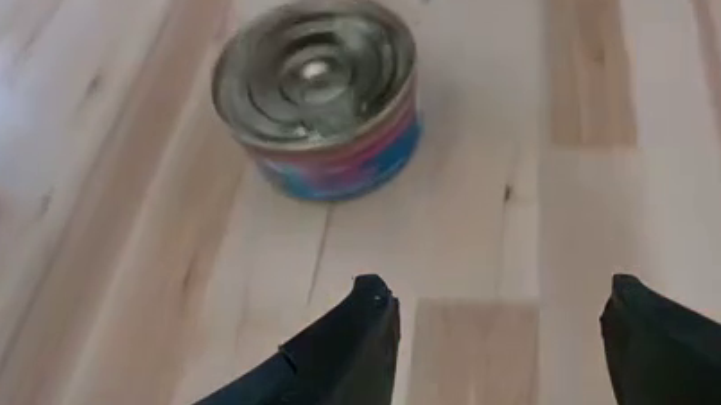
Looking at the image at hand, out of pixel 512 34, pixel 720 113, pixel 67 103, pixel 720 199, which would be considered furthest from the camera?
pixel 67 103

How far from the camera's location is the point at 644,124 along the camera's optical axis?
0.799 ft

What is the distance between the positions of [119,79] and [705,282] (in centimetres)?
30.5

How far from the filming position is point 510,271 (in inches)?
8.69

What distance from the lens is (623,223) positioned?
0.220 metres

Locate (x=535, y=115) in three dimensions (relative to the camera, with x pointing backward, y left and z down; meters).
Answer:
(-0.259, -0.081, -0.040)

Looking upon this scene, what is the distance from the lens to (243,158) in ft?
0.928

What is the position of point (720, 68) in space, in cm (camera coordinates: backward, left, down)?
(-25.1, -16.9, -6.3)

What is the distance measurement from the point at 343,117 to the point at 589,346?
0.125 m

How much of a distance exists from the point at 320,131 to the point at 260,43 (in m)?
0.053

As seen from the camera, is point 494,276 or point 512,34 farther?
point 512,34

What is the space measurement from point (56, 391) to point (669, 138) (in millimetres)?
268

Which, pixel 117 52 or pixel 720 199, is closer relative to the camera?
pixel 720 199

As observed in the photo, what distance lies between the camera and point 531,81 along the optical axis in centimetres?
27.1

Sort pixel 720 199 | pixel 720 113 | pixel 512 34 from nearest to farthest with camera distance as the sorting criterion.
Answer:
1. pixel 720 199
2. pixel 720 113
3. pixel 512 34

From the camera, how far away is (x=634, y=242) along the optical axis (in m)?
0.215

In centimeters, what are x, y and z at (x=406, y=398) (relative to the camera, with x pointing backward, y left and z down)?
(-20.4, -1.7, 6.9)

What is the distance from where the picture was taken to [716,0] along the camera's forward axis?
10.80 inches

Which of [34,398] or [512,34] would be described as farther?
[512,34]

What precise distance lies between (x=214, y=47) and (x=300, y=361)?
0.288 m

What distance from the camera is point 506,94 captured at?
270 millimetres

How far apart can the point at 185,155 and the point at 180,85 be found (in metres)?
0.050

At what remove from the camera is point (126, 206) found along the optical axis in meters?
0.282
